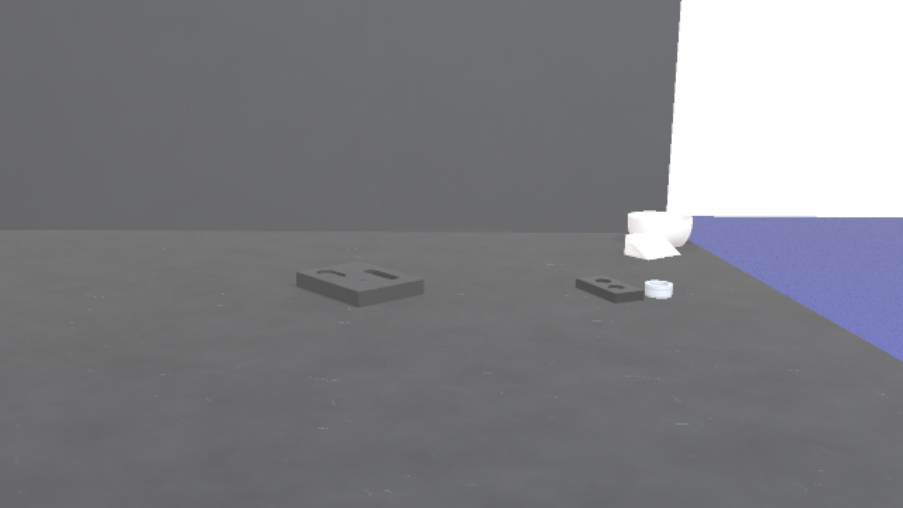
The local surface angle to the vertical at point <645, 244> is 57°.
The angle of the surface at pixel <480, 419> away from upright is 90°.
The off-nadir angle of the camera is 78°.
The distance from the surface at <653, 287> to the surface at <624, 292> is 47 mm.
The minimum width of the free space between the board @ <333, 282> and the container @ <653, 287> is 270 mm.
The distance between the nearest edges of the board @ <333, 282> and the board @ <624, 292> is 196 mm.
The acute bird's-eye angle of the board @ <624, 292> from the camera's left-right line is 65°.
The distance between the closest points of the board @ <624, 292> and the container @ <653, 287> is 15 mm.
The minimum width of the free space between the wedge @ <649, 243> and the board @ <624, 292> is 181 mm.
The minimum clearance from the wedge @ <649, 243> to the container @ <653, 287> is 192 mm.
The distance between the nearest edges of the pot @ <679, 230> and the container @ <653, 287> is 282 mm.
